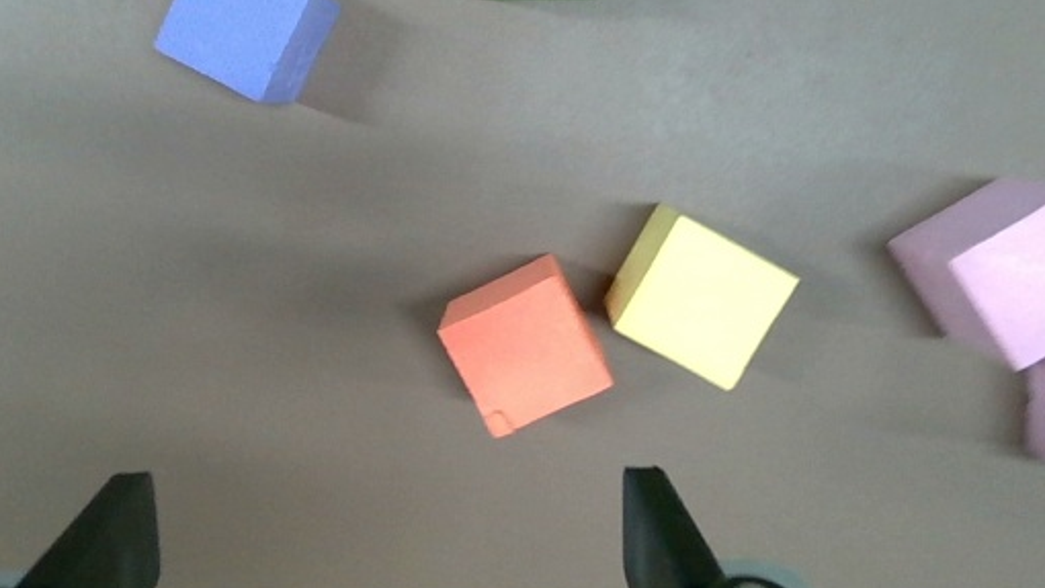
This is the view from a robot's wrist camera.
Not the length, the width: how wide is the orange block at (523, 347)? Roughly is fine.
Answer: 63 millimeters
